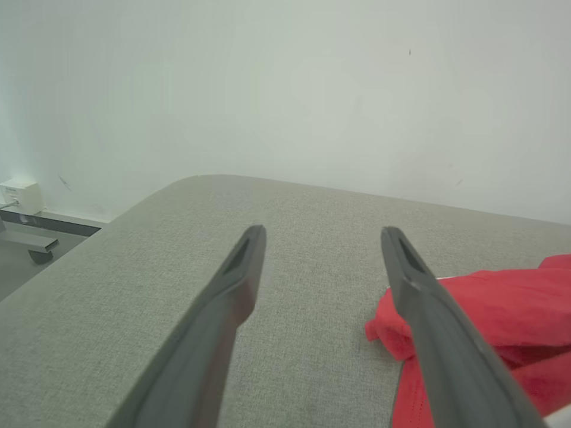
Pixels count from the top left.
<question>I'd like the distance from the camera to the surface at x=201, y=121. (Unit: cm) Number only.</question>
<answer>70.2</answer>
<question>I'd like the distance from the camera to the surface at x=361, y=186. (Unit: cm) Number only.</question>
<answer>68.6</answer>
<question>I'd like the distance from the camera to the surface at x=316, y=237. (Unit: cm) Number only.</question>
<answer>35.1</answer>
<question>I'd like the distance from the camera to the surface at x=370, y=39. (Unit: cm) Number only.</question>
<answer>56.8</answer>
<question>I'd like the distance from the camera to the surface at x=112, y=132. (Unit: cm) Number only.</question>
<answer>75.9</answer>
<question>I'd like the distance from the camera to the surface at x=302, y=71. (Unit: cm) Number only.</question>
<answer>61.7</answer>
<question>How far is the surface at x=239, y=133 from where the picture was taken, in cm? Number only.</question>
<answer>69.5</answer>
